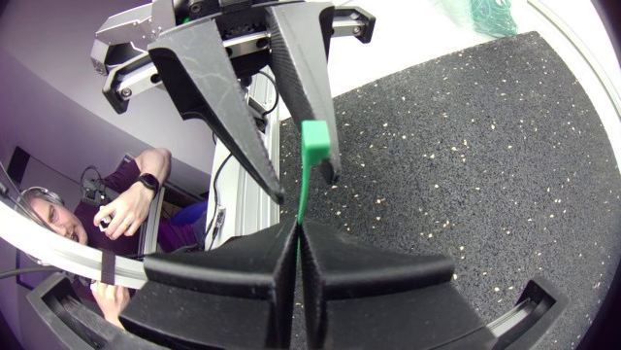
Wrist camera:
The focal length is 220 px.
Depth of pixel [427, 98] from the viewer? 27.7 centimeters, roughly.
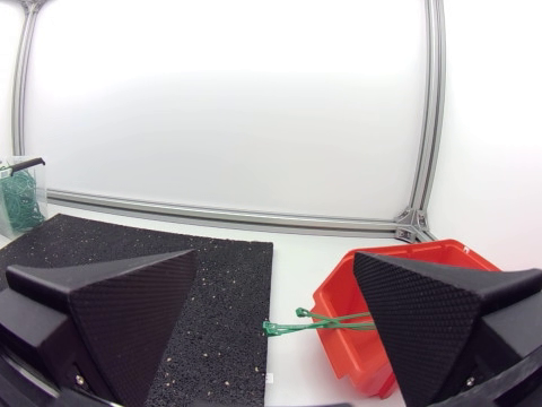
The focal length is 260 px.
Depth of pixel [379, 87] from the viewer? 53.7 centimeters, roughly.
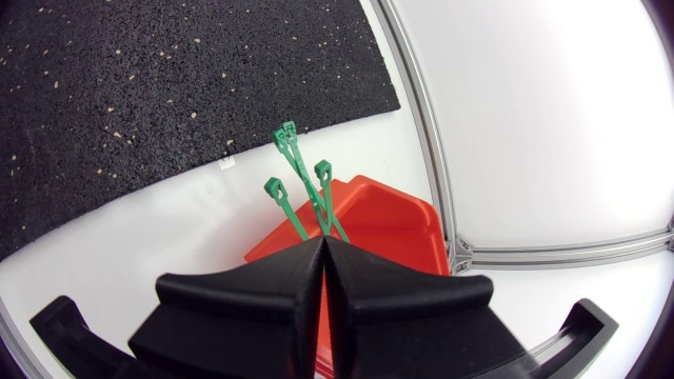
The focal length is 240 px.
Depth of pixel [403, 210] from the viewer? 19.5 centimeters, roughly.
